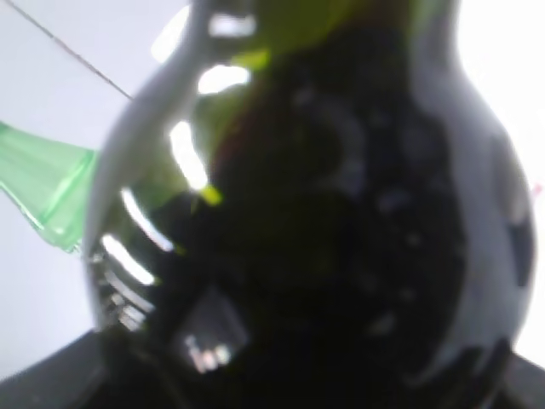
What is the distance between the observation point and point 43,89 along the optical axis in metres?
0.402

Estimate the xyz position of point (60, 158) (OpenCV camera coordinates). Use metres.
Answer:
(-0.124, -0.019, 0.243)

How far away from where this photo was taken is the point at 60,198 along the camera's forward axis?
9.57 inches

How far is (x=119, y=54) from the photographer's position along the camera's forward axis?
0.401m

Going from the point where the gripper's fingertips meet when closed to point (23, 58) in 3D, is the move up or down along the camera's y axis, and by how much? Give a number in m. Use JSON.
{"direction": "up", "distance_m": 0.157}

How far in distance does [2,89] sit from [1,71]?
17 millimetres

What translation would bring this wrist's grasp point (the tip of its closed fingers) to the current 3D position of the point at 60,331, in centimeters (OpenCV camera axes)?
(-22.9, 11.3, 32.4)

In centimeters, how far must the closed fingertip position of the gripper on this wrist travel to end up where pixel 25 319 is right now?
41.4

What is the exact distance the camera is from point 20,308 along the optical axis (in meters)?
0.423

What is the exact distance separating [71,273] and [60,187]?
0.692 feet

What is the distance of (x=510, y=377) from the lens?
70 millimetres

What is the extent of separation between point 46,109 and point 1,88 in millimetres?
41

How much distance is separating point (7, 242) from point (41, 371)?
0.386m

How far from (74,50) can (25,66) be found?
0.046 metres

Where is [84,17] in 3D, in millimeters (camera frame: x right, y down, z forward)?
(-175, -161, 388)

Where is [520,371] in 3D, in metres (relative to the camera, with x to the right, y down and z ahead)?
(0.042, 0.031, 0.072)

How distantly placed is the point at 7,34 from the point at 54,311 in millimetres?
271

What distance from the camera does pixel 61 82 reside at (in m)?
0.403

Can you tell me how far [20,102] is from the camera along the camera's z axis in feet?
1.318

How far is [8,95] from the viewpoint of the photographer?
397 millimetres

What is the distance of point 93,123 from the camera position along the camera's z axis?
41.4 cm
